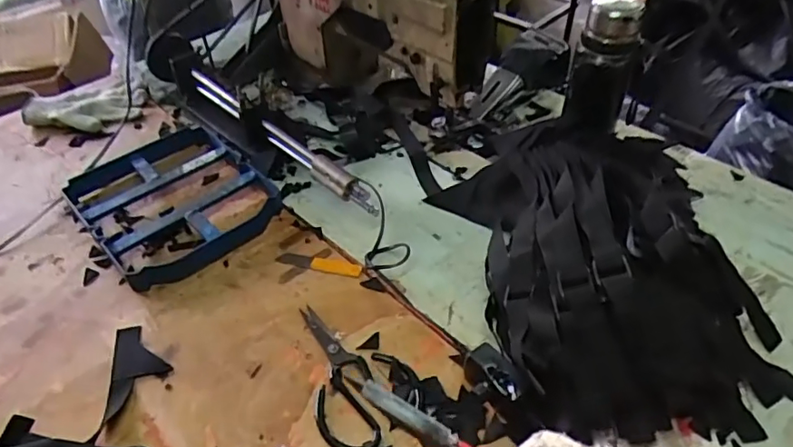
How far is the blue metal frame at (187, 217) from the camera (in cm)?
77.7
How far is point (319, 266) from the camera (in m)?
0.711
